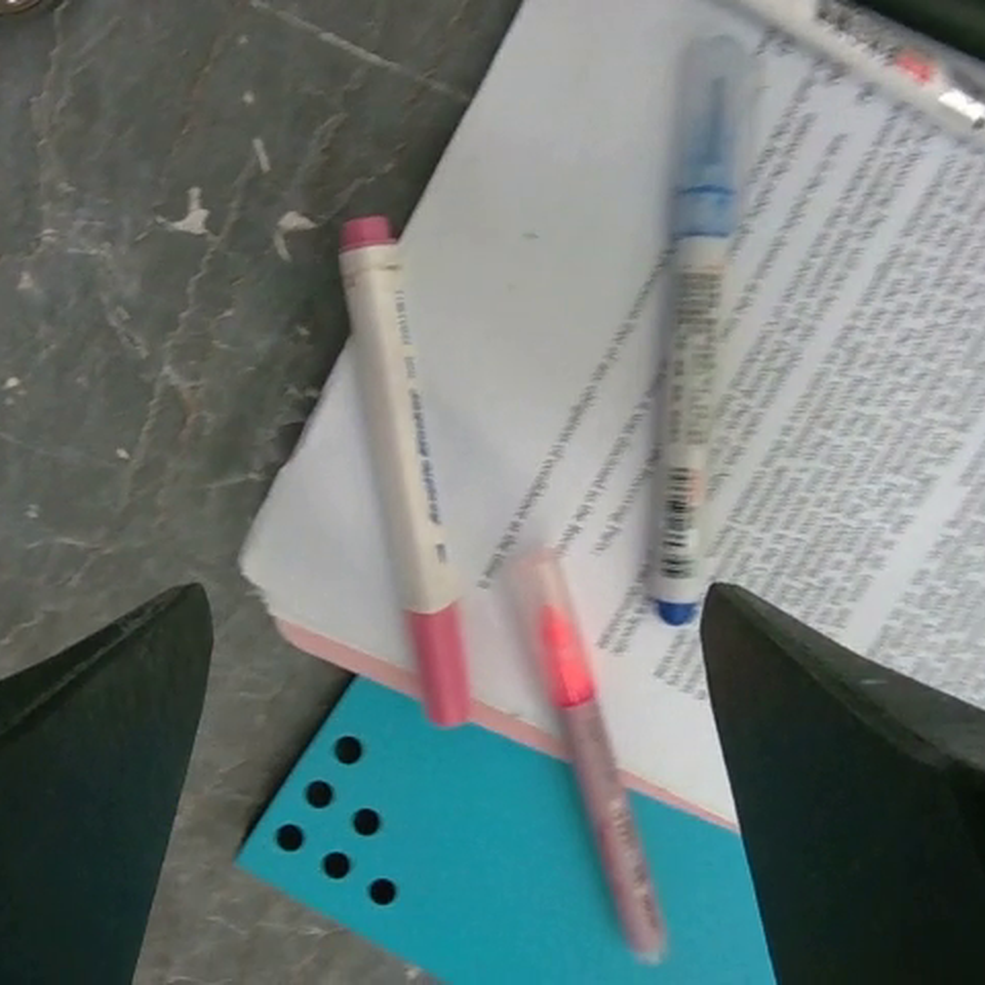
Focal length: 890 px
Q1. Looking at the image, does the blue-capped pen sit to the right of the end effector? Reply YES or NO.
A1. YES

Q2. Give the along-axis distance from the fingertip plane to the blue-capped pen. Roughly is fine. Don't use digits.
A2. Twelve centimetres

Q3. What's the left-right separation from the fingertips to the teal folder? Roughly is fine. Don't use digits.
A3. One centimetre to the left

